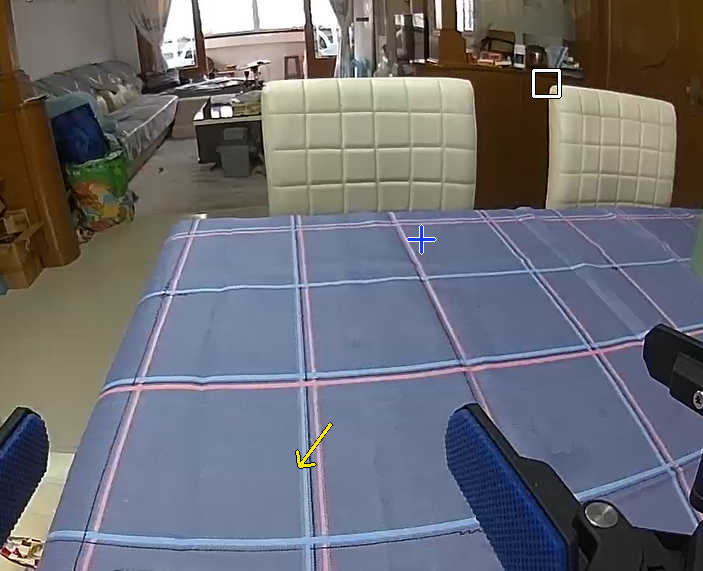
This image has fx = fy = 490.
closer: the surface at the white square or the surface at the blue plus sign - the surface at the blue plus sign
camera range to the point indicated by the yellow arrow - 0.35 m
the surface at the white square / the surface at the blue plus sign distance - 1.84 m
